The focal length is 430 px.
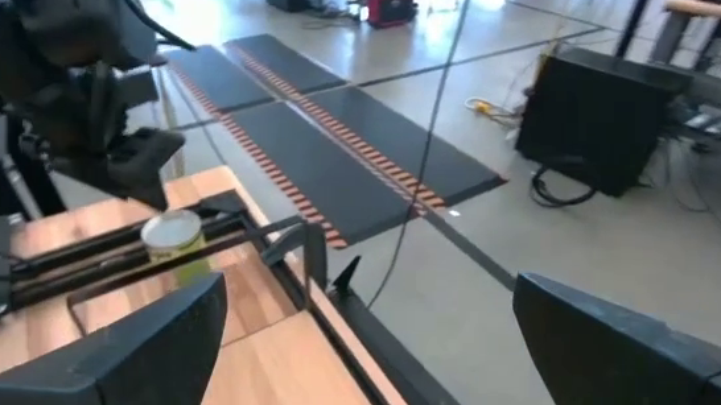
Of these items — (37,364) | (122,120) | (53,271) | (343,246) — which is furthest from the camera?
(343,246)

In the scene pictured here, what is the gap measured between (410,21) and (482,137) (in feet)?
7.838

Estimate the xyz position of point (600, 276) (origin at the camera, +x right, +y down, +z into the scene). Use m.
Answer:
(0.968, 0.301, 1.787)

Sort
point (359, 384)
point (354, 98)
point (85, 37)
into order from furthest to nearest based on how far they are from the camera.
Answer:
point (354, 98), point (359, 384), point (85, 37)

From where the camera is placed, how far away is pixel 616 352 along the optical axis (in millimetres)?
76

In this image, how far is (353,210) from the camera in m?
2.047

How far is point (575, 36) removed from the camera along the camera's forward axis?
154.68 inches

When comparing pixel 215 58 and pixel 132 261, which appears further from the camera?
pixel 215 58

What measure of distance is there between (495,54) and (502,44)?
0.284 meters

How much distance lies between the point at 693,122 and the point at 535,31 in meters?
2.394

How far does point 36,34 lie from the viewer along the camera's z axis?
0.287m

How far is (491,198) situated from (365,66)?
1840mm

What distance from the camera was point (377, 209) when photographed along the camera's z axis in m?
2.055

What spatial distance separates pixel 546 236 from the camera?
1.965 m

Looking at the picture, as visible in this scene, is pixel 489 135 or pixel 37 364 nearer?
pixel 37 364

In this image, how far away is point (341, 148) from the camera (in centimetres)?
249.5

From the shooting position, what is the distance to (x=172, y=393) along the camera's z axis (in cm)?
7.6

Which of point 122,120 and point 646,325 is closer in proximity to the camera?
point 646,325

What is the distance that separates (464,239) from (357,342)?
59.67 inches

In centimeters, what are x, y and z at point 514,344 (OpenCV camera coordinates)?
(53.1, 49.6, 151.1)

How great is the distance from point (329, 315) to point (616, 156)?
2.074m

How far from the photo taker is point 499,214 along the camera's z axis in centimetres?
208.2

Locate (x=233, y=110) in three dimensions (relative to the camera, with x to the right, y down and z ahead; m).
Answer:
(-0.849, -0.612, 2.848)
